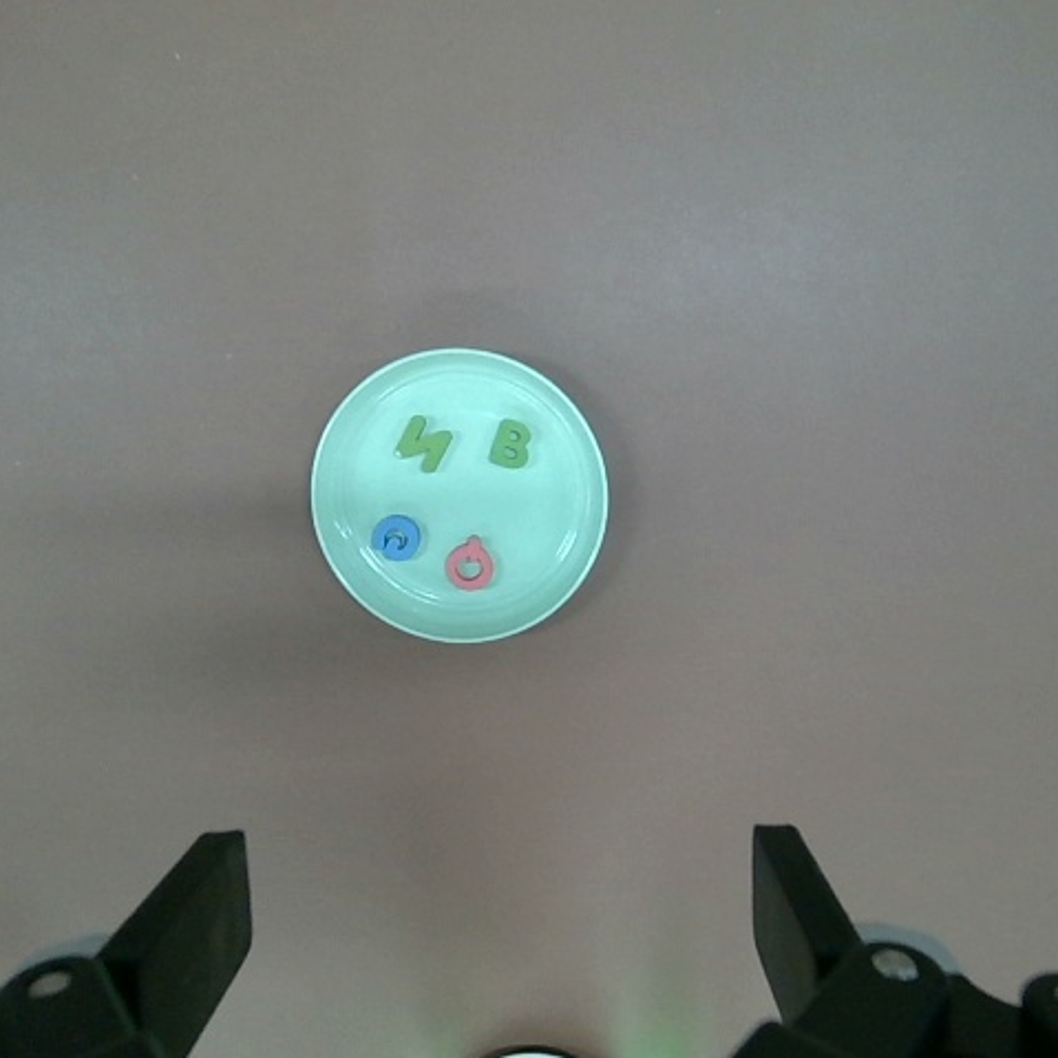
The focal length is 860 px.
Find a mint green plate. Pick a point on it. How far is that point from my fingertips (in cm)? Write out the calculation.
Where the fingertips would meet: at (500, 842), depth ≈ 16.4 cm
Mint green plate: at (456, 471), depth ≈ 58.7 cm
Ahead = object depth - fingertip depth = 58.7 - 16.4 = 42.3 cm
Right of the fingertips ≈ -5.8 cm
Down from the fingertips ≈ -10.1 cm
Straight-line distance = √(ahead² + right² + down²) = √(42.3² + (-5.8)² + (-10.1)²) = 43.9 cm
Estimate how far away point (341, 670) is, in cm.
62.2
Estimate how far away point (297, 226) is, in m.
0.56
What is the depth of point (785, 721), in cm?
61.8
